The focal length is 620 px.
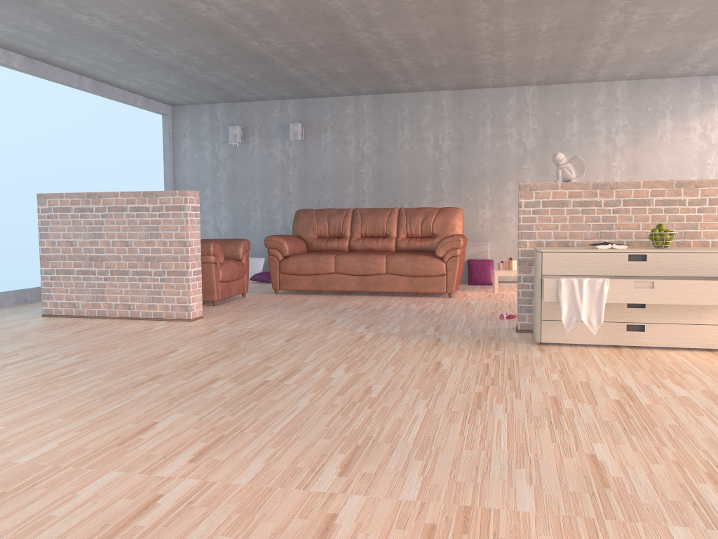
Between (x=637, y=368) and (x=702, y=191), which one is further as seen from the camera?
(x=702, y=191)

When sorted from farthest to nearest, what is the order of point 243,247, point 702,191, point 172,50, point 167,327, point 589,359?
1. point 243,247
2. point 172,50
3. point 167,327
4. point 702,191
5. point 589,359

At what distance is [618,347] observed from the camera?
390cm

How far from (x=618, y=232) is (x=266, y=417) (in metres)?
2.86

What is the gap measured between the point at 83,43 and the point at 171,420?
182 inches

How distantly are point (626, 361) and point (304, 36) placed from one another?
393 centimetres

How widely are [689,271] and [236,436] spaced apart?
2884 mm

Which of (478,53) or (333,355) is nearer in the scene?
(333,355)

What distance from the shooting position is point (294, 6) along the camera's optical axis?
4.85m

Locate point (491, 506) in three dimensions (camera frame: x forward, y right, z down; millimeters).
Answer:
(1736, 369, 661)

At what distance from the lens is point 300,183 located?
8553mm

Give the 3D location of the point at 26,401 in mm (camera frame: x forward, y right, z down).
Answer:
(2807, -1502, 593)

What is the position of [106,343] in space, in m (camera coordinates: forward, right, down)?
(4.14, -1.68, 0.49)

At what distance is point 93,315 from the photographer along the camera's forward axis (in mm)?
5248

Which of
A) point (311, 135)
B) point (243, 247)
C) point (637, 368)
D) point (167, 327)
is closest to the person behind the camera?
point (637, 368)

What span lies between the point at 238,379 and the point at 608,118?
6210 mm

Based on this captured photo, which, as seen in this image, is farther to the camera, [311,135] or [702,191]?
[311,135]

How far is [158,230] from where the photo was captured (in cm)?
505

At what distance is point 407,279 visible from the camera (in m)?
6.54

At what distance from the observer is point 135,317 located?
5.16 metres

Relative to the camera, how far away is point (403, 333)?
445 cm

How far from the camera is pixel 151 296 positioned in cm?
511

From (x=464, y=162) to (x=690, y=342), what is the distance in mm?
4666
